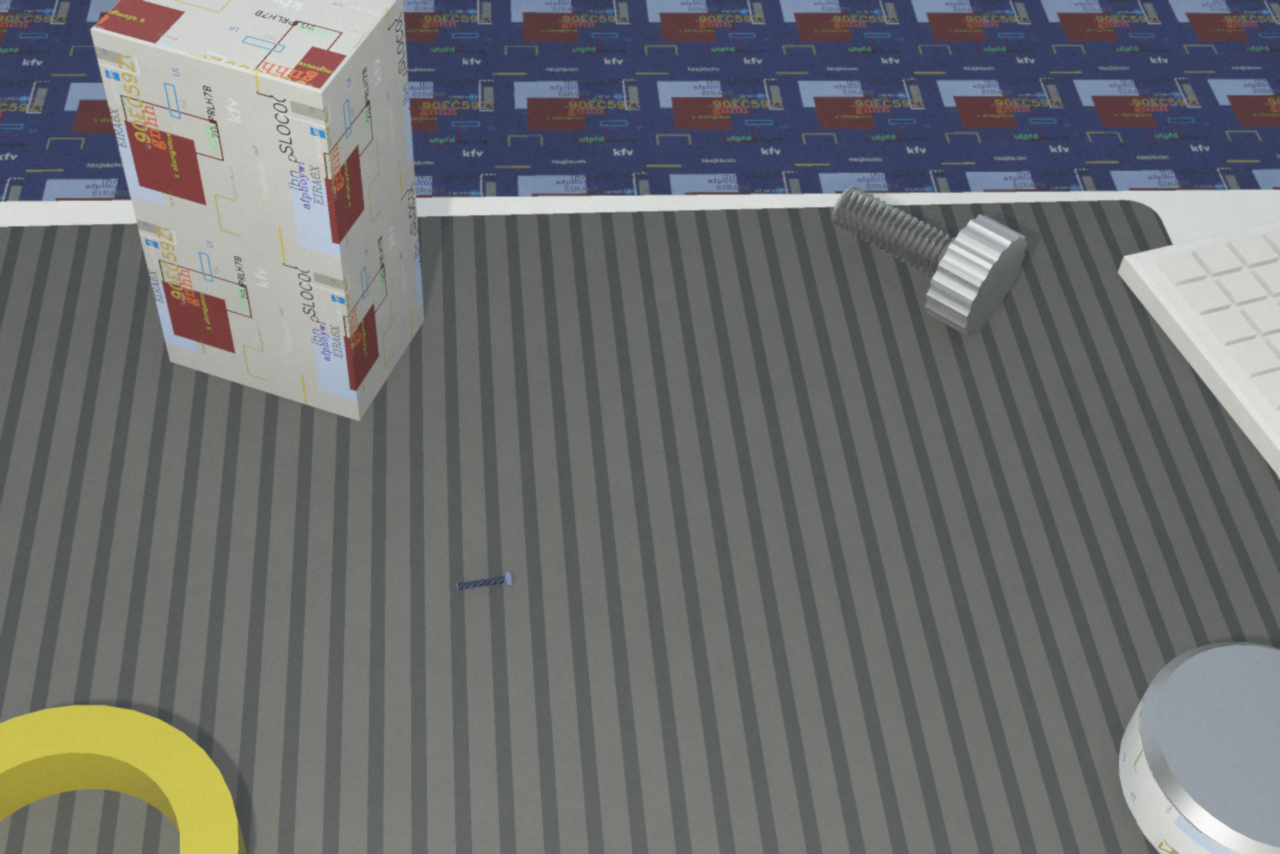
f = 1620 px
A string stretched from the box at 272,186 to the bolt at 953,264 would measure 28cm.
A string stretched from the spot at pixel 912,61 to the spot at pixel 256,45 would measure 165cm.
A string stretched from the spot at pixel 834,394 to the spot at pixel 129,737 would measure 31cm.
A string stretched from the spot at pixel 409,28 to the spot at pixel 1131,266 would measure 151cm.
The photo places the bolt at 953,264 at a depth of 67cm.
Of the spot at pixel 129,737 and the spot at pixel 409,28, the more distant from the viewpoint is the spot at pixel 409,28.
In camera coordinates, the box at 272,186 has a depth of 57cm.
